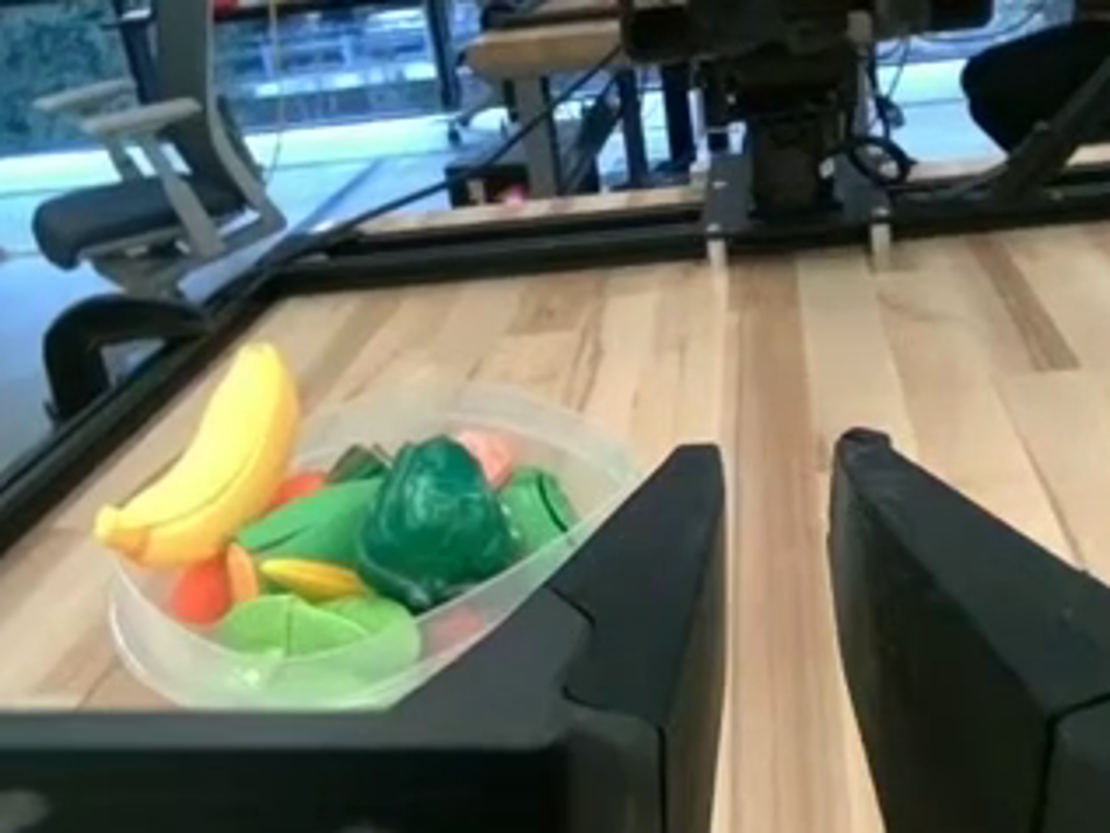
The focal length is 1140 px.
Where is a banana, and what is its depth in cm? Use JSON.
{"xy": [180, 519], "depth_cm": 38.3}
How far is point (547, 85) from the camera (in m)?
2.248
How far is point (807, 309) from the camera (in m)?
0.658
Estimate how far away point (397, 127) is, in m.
4.485
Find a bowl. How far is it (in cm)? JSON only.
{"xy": [358, 677], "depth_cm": 32.6}
